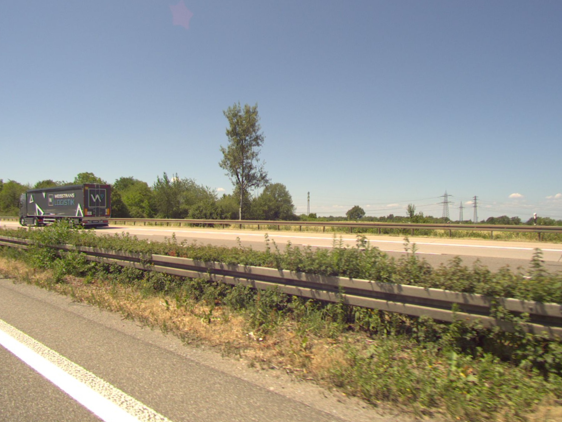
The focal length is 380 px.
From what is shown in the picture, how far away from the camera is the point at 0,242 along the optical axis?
12.0 metres

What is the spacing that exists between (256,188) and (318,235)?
15.2 m

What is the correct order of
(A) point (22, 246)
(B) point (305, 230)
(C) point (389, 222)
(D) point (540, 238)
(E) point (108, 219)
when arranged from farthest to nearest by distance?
(E) point (108, 219) > (B) point (305, 230) > (C) point (389, 222) > (D) point (540, 238) > (A) point (22, 246)

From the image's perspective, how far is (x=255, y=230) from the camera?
29908 mm

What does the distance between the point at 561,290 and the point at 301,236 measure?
20.5 meters

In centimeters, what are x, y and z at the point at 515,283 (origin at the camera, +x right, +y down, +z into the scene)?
(211, 63, 352)

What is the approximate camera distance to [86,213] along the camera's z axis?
32.2 m

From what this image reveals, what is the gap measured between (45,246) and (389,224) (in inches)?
720

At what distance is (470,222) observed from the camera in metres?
22.9

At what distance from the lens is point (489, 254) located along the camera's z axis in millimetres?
13457

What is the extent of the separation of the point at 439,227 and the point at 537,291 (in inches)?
755

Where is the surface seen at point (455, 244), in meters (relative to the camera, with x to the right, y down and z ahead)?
(7.85, 1.46, 17.53)

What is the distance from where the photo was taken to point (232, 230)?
99.8 feet

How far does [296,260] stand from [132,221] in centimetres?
3235

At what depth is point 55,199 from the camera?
119ft

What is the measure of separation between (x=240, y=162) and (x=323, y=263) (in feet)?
80.1

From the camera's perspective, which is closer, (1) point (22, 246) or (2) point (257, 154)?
(1) point (22, 246)

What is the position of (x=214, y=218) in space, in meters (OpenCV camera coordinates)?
(-6.55, 0.70, 36.45)

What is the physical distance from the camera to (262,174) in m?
37.5

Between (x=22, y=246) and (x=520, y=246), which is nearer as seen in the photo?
(x=22, y=246)

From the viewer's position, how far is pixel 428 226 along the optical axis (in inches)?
848

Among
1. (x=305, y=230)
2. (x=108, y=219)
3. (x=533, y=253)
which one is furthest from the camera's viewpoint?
(x=108, y=219)

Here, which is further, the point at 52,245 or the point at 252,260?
the point at 252,260
